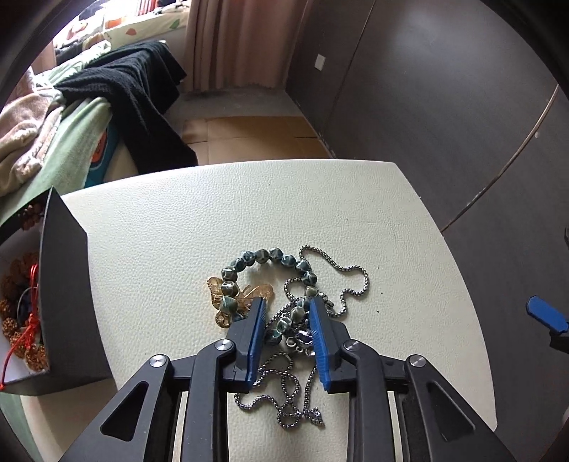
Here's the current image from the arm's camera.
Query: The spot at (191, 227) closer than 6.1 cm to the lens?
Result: No
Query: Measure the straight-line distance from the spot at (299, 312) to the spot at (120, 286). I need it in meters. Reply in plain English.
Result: The Euclidean distance from the spot at (299, 312) to the spot at (120, 286) measures 0.117 m.
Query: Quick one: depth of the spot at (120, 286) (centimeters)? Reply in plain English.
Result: In this image, the depth of the spot at (120, 286) is roughly 11.2 cm.
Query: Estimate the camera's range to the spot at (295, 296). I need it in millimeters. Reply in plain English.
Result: The spot at (295, 296) has a depth from the camera of 135 mm.
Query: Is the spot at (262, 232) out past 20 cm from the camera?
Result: No
